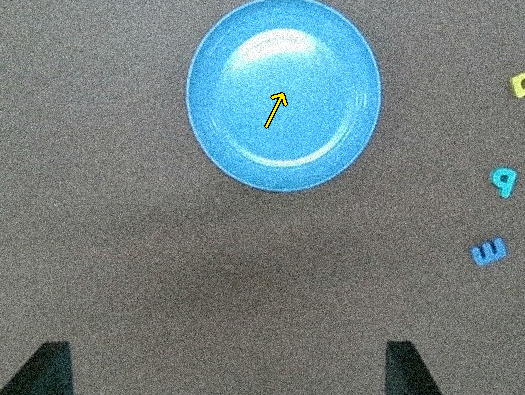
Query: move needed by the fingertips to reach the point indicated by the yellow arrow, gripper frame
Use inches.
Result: right by 1.1, up by 3.4, forward by 15.9
